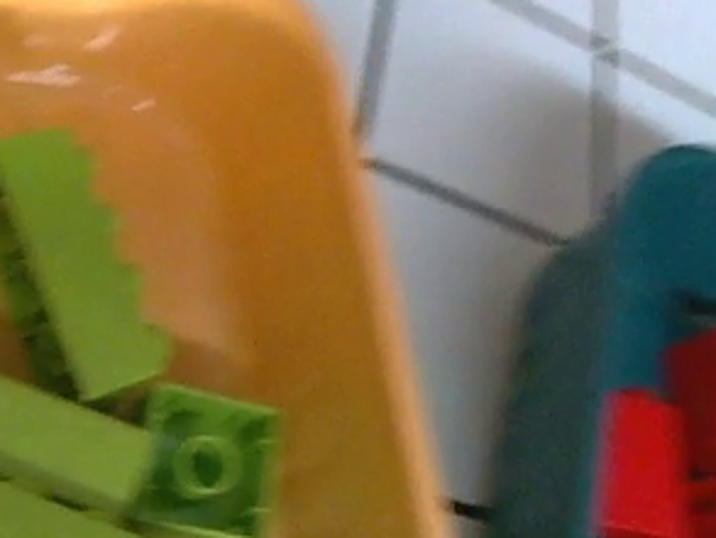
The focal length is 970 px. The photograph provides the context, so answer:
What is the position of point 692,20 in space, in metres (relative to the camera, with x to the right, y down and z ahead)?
(0.153, -0.113, 0.432)

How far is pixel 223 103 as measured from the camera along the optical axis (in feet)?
0.853

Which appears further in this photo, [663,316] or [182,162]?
[663,316]

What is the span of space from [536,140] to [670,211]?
0.062 m

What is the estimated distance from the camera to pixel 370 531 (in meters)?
0.215

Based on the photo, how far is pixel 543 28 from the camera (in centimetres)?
37.9

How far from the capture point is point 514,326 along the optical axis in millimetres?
316

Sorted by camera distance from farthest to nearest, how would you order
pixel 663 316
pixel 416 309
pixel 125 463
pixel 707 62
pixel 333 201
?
pixel 707 62
pixel 663 316
pixel 416 309
pixel 333 201
pixel 125 463

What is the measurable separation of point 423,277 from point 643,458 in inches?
3.28

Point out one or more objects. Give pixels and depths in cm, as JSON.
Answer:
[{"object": "orange-yellow tray", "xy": [314, 218], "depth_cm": 23.5}, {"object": "dark teal tray", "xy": [607, 316], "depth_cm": 24.5}]

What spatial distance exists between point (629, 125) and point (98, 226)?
0.237 metres

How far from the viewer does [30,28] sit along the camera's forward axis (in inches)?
9.61

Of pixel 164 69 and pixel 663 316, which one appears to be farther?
pixel 663 316

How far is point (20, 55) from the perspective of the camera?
9.85 inches

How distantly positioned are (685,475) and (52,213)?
0.694ft

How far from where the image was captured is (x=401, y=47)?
1.108 ft

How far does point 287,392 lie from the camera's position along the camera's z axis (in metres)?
0.244

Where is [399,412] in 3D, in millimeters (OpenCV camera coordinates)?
(9, 30, 207)
